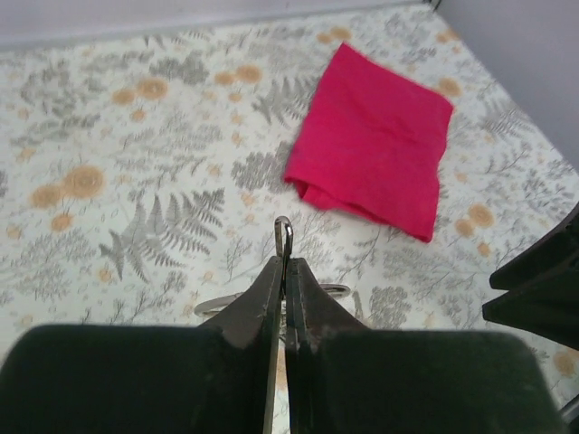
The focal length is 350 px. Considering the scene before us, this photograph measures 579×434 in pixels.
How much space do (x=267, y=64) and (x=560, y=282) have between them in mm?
495

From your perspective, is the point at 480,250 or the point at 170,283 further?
the point at 480,250

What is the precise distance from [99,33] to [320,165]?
15.49 inches

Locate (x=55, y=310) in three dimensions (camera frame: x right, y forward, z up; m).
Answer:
(-0.235, 0.346, -0.088)

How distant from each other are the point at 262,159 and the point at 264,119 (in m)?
0.07

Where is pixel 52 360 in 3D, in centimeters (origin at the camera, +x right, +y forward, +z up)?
(-2.2, 3.1, -1.2)

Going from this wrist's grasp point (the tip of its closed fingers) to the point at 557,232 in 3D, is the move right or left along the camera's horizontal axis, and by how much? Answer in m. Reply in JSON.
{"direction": "right", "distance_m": 0.200}

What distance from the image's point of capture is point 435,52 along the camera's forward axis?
67.3cm

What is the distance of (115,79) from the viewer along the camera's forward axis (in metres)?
0.49

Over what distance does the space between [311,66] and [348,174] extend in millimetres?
231

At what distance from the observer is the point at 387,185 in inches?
18.58

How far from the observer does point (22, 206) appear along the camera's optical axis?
38.4cm

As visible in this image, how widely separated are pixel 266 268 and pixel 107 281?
309 mm

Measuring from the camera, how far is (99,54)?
0.50m

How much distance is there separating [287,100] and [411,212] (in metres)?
0.25

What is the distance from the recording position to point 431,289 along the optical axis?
44.1 cm

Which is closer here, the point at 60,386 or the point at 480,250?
the point at 60,386

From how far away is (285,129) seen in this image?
0.51 metres

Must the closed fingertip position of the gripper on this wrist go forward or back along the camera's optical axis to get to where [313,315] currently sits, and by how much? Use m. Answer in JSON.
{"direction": "back", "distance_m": 0.064}

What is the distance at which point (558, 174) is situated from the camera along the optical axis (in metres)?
0.59

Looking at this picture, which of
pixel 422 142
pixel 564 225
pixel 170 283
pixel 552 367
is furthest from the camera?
pixel 422 142

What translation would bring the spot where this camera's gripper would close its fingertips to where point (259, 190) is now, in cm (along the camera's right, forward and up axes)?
(-3.8, 30.5, 5.9)

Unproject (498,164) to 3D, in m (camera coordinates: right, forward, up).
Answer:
(0.336, 0.569, 0.094)

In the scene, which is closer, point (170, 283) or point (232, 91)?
point (170, 283)

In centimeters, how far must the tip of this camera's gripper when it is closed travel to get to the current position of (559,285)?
19.2

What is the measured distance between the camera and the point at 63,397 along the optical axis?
0.03m

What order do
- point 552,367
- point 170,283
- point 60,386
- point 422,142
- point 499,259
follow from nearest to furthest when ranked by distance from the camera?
point 60,386, point 170,283, point 552,367, point 499,259, point 422,142
